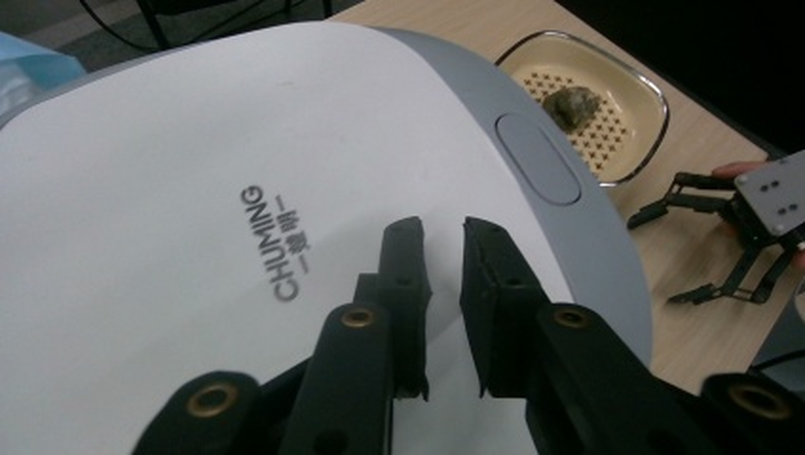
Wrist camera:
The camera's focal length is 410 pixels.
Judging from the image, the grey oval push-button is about 41 mm long.
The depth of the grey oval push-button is 147 mm.
